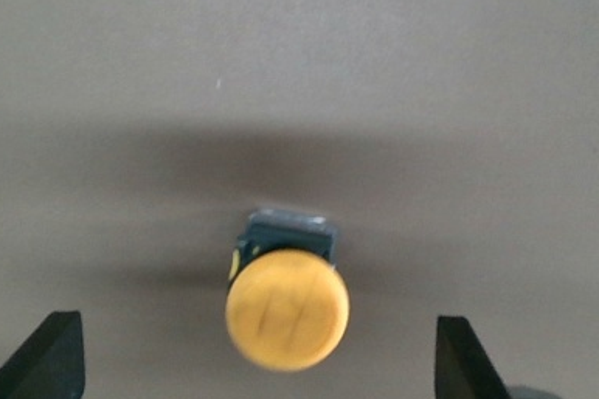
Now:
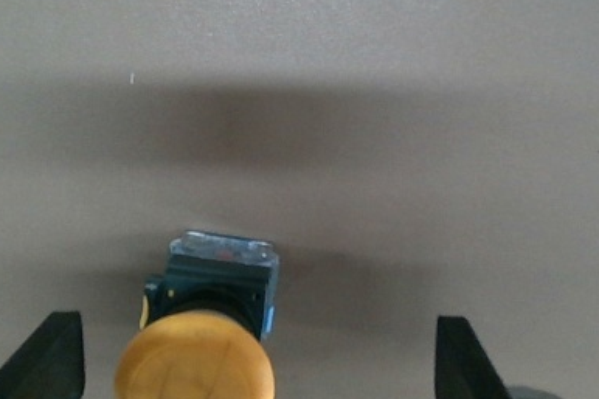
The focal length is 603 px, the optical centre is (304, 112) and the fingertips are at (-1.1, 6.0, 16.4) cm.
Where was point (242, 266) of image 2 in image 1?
[309, 233]
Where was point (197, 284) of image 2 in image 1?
[277, 243]
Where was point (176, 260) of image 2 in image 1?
[256, 227]
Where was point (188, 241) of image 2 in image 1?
[262, 215]
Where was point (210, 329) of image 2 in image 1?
[302, 260]
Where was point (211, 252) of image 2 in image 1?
[283, 222]
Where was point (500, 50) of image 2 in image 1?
[513, 67]
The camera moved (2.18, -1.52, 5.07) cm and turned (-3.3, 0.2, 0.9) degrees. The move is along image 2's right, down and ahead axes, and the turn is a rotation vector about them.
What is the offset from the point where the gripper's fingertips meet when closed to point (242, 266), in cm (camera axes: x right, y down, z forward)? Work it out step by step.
Match in image 1: (309, 233)
Lens distortion: small
Without the rotation = (309, 233) rotated by (3.3, -0.2, -0.9) degrees = (308, 197)
Shift in y = 197 - 266 = -69 px
Pixels from centre = 197 - 112 = 85 px
Depth = (focal length * move down - pixels from centre * move ahead) / shift = (603 * (-1.52) - 85 * 5.07) / (-69) = (-916.56 - 430.95) / (-69) = -1347.51 / (-69) = 19.5 cm
Right of the camera = (x - centre x) * depth / focal length = (242 - 304) * 19.5 / 603 = -2.0 cm
Down from the camera = (y - centre y) * depth / focal length = (266 - 112) * 19.5 / 603 = 5.0 cm
Offset = (right, down, depth) - fingertips = (-2.0, 5.0, 19.5) - (-1.1, 6.0, 16.4) = (-0.9, -1.0, 3.1) cm
If I closed now, would that point be between the fingertips? no
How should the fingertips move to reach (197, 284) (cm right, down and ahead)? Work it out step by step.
Match in image 1: (277, 243)
Lens distortion: small
Without the rotation = (277, 243) rotated by (3.3, -0.2, -0.9) degrees = (277, 207)
Shift in x = 277 - 197 = 80 px
Pixels from centre = 277 - 304 = -27 px
Depth = (focal length * move right - pixels from centre * move ahead) / shift = (603 * 2.18 - (-27) * 5.07) / 80 = (1314.54 - (-136.89)) / 80 = 1451.43 / 80 = 18.1 cm
Right of the camera = (x - centre x) * depth / focal length = (197 - 304) * 18.1 / 603 = -3.2 cm
Down from the camera = (y - centre y) * depth / focal length = (284 - 112) * 18.1 / 603 = 5.2 cm
Offset = (right, down, depth) - fingertips = (-3.2, 5.2, 18.1) - (-1.1, 6.0, 16.4) = (-2.1, -0.8, 1.7) cm
If I closed now, would that point be between the fingertips? no
